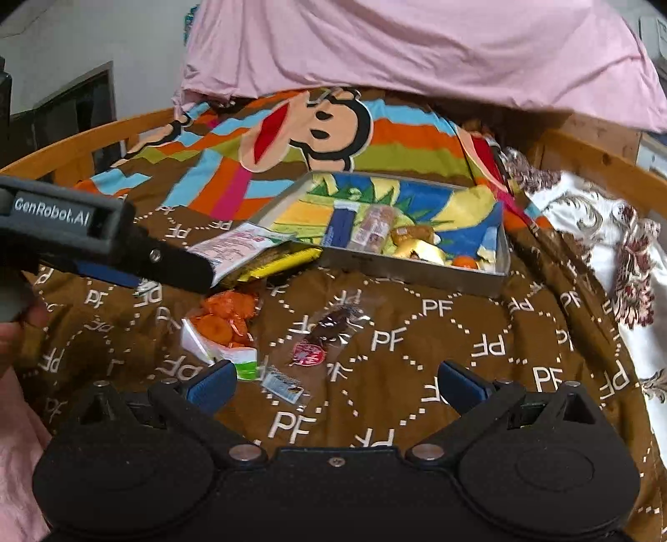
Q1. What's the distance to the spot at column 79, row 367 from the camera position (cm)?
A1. 20 cm

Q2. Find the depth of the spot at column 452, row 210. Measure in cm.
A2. 50 cm

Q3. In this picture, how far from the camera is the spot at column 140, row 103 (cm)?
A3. 107 cm

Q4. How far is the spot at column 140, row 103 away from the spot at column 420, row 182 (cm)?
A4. 141 cm

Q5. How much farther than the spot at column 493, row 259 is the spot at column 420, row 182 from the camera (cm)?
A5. 15 cm

